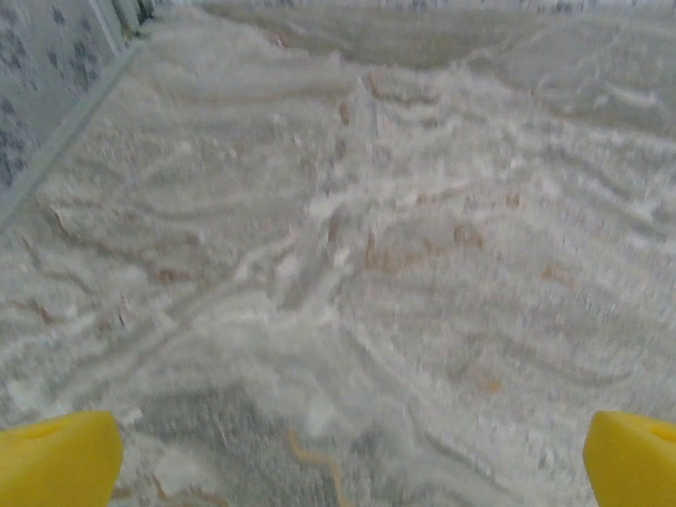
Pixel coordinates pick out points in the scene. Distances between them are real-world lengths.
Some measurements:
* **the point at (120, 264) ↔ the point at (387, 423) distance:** 0.148 m
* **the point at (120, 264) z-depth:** 0.227 m
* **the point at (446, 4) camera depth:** 0.384 m
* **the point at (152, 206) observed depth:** 0.249 m
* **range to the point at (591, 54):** 0.310 m
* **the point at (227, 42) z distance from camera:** 0.348 m
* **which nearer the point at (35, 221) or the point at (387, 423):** the point at (387, 423)
